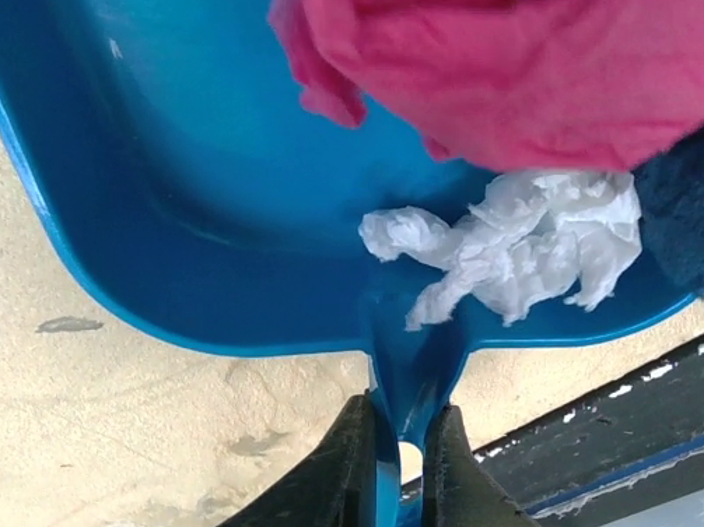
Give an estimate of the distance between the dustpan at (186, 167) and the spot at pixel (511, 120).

About 6.4 cm

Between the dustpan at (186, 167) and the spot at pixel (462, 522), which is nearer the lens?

The spot at pixel (462, 522)

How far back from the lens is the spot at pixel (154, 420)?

About 18.6 cm

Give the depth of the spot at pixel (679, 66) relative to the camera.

About 7.0 cm

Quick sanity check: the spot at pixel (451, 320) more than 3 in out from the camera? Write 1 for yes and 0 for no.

1

